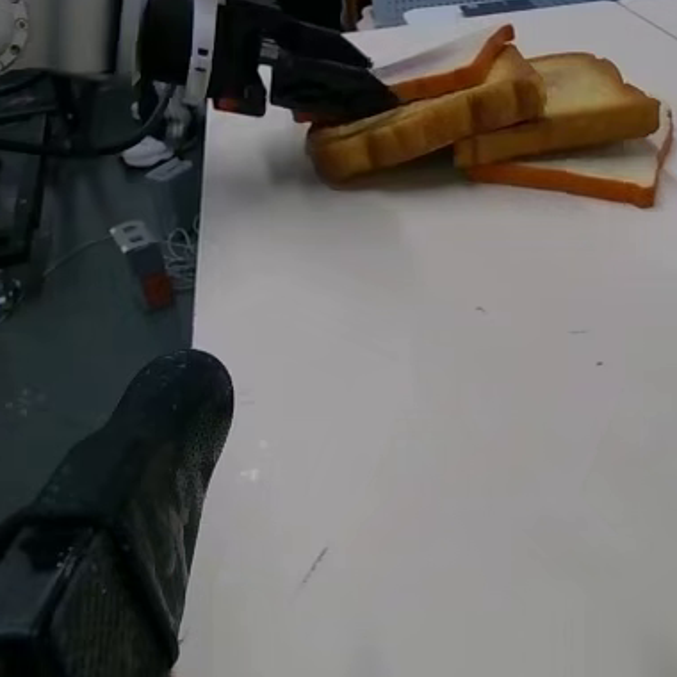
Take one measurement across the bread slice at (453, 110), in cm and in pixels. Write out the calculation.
Actual size ≈ 13.4 cm
Edge pixels: (315, 168), (539, 75)
Size in the image = √((539 − 315)² + (168 − 75)²) = 243 px
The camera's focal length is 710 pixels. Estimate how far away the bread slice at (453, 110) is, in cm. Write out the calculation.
Depth = focal length × actual size ÷ size in the image = 710 × 13.4 ÷ 243 = 39.2 cm
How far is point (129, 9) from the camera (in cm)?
35.7
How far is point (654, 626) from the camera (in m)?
0.20
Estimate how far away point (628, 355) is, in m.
0.28
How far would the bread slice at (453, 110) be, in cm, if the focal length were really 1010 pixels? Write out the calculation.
Depth = focal length × actual size ÷ size in the image = 1010 × 13.4 ÷ 243 = 55.7 cm
